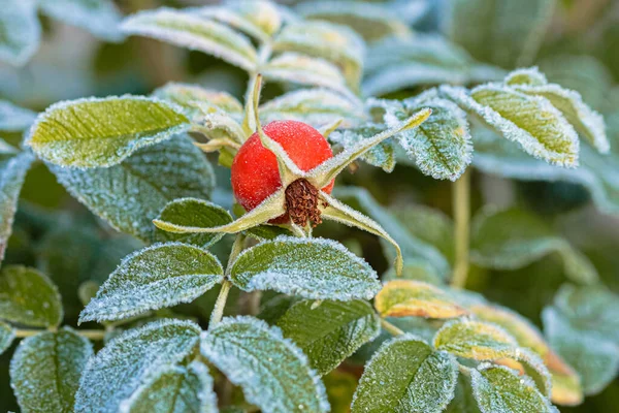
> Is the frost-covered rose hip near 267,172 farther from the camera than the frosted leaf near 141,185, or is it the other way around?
the frosted leaf
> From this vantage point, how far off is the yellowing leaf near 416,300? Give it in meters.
0.24 m
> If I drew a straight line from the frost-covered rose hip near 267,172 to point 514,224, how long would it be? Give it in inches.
7 in
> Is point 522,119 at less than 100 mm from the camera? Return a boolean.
false
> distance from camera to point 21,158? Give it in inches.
10 in
